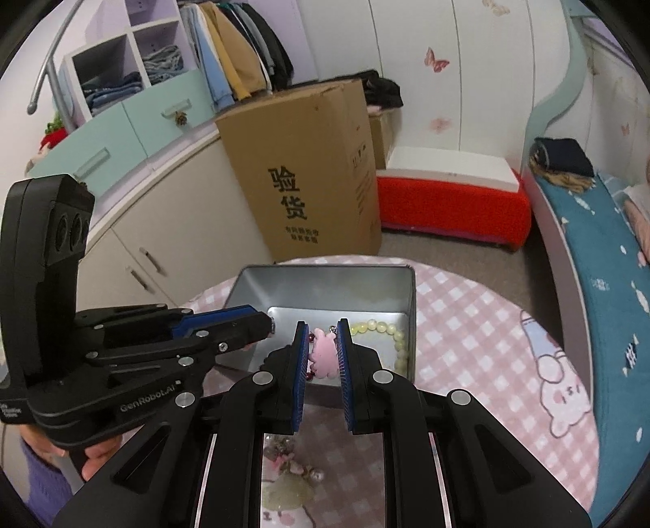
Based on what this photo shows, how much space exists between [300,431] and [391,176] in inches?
43.99

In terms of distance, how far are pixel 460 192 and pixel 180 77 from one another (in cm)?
123.5

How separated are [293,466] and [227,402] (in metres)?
0.134

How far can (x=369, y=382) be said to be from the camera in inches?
3.01

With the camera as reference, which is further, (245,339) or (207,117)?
(207,117)

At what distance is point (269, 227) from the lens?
1050 mm

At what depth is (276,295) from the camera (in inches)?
9.53

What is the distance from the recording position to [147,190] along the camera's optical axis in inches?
23.26

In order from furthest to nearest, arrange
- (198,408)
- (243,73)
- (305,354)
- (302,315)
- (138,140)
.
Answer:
(243,73) → (138,140) → (302,315) → (305,354) → (198,408)

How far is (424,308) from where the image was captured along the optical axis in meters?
0.224

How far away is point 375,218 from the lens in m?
1.096

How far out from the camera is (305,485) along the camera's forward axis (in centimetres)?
13.6

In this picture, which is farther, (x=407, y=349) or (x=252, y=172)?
(x=252, y=172)

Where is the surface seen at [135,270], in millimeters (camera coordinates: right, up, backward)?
(-548, 1, -596)

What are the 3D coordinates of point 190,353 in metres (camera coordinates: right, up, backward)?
(-0.060, -0.039, -0.101)

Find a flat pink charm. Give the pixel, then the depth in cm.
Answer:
[324,356], 12.1 cm

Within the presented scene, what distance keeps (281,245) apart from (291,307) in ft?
2.905

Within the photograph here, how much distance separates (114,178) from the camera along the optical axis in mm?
542
